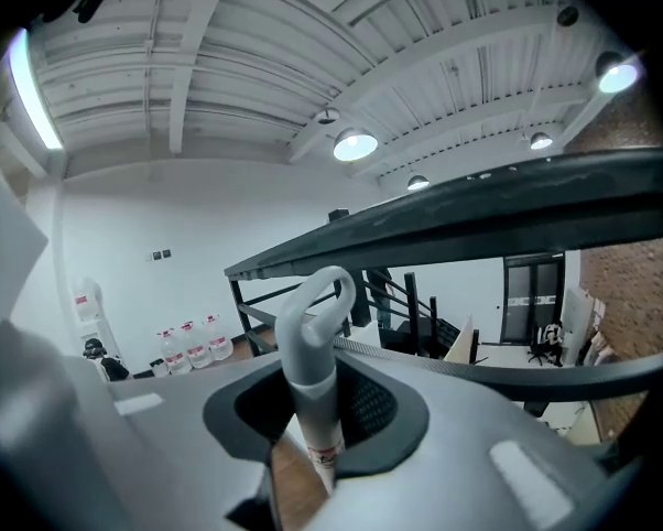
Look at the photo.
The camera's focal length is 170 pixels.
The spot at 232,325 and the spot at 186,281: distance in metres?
0.8

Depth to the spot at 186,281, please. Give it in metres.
1.6

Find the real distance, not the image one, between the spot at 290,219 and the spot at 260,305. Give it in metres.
1.5

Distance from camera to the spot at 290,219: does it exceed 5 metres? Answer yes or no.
No.

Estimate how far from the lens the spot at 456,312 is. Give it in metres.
4.4

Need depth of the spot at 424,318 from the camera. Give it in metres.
4.1

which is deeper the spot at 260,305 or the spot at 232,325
spot at 260,305

